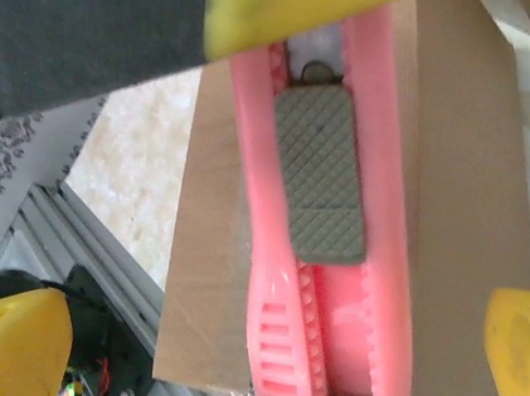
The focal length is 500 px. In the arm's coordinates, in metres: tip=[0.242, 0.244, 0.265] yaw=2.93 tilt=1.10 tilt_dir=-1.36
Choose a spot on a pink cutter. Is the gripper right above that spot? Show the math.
Pink cutter: at (321, 198)
Where the gripper would land: (284, 315)
Gap right in the image ≈ 0.017 m
Gap up in the image ≈ 0.017 m
Image right, in the arm's axes = (cos(yaw), sin(yaw)) = (cos(2.93), sin(2.93)) = (-0.978, 0.210)
Image up, in the arm's axes = (-sin(yaw), cos(yaw)) = (-0.210, -0.978)
Move = gap right × image right + gap up × image up = 0.017 × (-0.978, 0.210) + 0.017 × (-0.210, -0.978) = (-0.020, -0.013) m
Target = tip + move = (0.242, 0.244) + (-0.020, -0.013) = (0.222, 0.231) m
Length of the move = √((-0.020)² + (-0.013)²) = 0.024 m
Lined up (within 0.02 m)? 0.024 ≥ 0.02, so no
